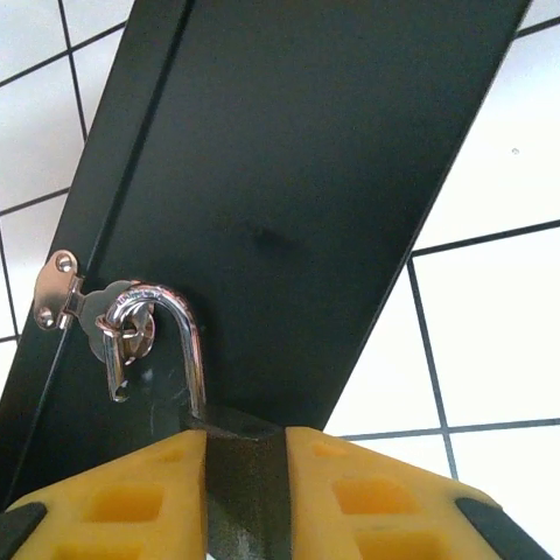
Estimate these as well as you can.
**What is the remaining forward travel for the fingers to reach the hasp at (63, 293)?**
4.6 cm

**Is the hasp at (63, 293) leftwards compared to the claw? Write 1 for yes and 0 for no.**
1

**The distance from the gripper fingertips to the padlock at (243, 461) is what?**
0.7 cm

